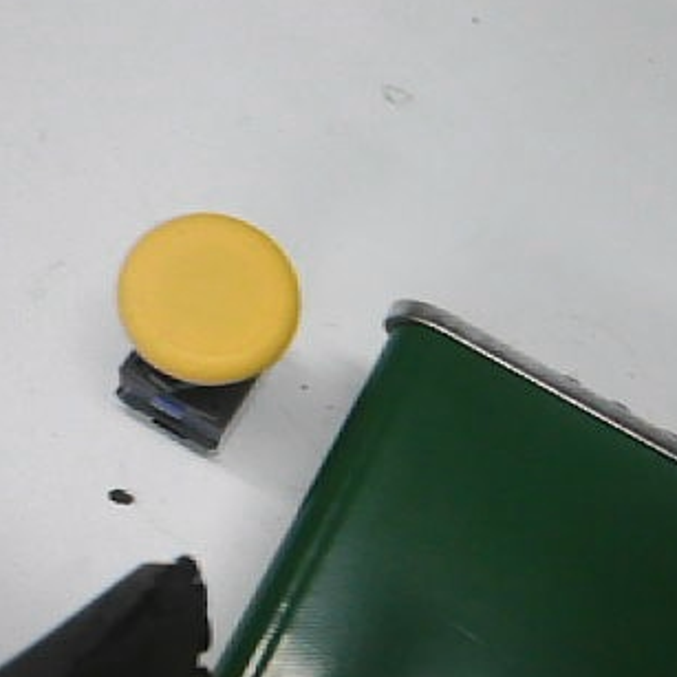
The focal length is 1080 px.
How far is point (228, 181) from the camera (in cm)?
31.8
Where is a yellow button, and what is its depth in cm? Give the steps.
Pixel: (208, 287)
Opposite edges: (120, 299), (298, 299)
Size in the image = 298 - 120 = 178 px
Actual size ≈ 3.7 cm
Depth = focal length × actual size / size in the image = 1080 × 3.7 / 178 = 22.4 cm
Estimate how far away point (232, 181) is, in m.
0.32
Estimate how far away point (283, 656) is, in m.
0.22
